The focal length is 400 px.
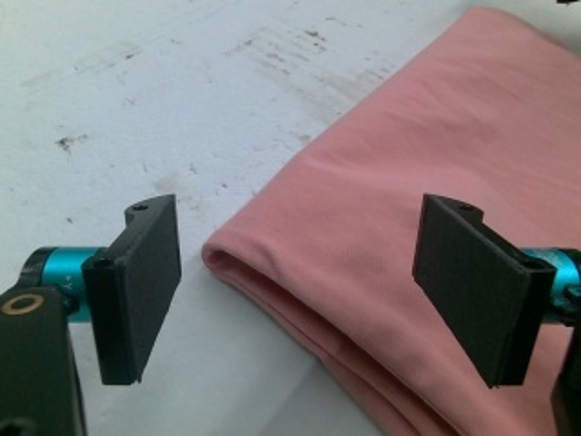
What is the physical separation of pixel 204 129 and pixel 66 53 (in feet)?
0.315

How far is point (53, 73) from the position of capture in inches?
7.73

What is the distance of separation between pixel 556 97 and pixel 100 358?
1.009 feet

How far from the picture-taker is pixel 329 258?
14.8 cm

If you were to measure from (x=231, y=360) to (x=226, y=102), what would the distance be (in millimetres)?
136

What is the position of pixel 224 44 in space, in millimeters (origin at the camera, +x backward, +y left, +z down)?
(-245, 42, -109)

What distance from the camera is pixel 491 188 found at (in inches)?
8.22

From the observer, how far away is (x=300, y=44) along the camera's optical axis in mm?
263

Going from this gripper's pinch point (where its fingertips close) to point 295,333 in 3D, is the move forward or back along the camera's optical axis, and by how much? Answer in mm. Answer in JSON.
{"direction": "forward", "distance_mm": 23}

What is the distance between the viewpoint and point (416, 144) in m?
0.213

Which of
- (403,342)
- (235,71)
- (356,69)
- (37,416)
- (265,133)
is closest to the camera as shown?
(37,416)

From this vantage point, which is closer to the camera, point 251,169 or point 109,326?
point 109,326

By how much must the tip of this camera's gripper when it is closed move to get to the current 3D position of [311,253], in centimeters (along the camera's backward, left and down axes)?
(-3.3, -0.6, 0.6)

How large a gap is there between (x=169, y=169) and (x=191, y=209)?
0.025m

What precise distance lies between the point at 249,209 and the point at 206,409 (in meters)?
0.075

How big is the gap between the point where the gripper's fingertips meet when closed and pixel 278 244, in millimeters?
30

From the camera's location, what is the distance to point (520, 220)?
19.7cm

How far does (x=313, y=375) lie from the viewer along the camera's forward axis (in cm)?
13.1

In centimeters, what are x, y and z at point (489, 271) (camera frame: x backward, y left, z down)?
(-8.2, -4.0, 1.1)

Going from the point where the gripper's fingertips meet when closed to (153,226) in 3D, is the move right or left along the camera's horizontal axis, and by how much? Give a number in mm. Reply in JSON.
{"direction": "left", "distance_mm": 31}

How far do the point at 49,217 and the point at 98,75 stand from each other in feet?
0.313

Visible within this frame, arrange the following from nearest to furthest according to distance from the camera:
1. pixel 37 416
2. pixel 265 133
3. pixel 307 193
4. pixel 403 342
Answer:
pixel 37 416 → pixel 403 342 → pixel 307 193 → pixel 265 133

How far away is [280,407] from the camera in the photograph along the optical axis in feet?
0.401

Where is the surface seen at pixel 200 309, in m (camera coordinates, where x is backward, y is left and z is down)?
(-0.136, 0.031, 0.032)

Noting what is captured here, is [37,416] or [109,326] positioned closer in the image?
[37,416]

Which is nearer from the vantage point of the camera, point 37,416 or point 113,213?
point 37,416

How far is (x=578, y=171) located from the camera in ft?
0.766
